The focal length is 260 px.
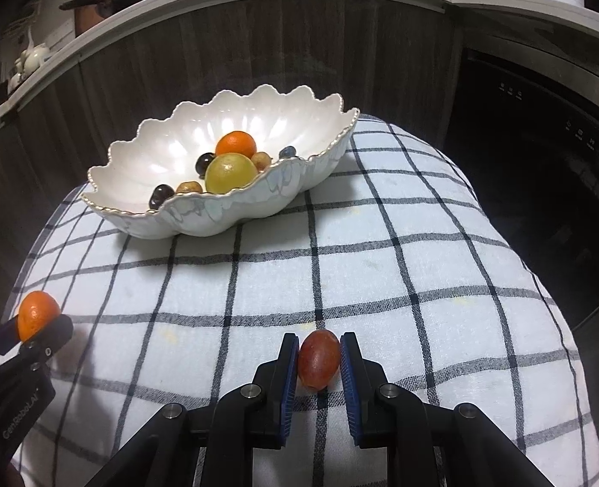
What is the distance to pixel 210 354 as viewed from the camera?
0.140 meters

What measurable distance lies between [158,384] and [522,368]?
22.3 centimetres

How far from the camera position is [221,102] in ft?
1.088

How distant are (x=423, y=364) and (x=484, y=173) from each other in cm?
57.6

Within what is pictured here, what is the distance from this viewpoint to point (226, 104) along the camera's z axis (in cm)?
33.3

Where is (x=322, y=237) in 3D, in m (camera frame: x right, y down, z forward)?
(0.017, -0.005, 0.201)

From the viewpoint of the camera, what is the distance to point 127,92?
1.620 feet

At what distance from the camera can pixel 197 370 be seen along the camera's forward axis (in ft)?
0.435

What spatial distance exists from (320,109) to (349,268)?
206mm

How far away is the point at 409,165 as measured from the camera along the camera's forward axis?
271 mm

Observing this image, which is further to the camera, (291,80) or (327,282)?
(291,80)

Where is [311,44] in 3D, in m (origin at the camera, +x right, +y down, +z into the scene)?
(0.016, -0.465, 0.484)

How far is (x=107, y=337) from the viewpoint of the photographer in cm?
14.8

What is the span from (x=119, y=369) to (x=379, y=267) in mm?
193

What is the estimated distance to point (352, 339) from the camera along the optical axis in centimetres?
10.8

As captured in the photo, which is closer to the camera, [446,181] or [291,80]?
[446,181]

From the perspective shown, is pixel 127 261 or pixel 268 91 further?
pixel 268 91
